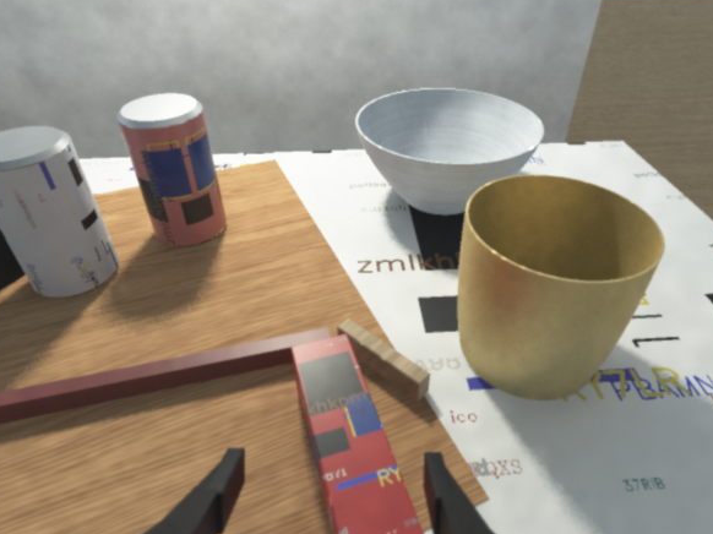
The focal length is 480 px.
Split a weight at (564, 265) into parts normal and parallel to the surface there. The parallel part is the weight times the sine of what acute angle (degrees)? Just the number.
85
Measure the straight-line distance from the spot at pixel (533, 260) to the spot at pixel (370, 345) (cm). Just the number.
14.2
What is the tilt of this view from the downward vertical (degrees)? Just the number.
50
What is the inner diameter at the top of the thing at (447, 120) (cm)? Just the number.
17.4
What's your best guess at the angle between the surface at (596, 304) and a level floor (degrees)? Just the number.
90
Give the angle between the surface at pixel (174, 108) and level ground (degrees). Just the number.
0
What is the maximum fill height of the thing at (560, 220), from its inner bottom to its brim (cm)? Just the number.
10.6
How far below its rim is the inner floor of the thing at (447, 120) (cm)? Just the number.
7.9
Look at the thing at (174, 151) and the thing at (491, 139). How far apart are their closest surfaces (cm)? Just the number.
13.3
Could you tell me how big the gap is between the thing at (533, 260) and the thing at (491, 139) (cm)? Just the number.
6.8
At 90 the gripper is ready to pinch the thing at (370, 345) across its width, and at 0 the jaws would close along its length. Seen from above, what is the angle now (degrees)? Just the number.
42
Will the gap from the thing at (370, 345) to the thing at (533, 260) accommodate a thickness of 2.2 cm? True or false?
True
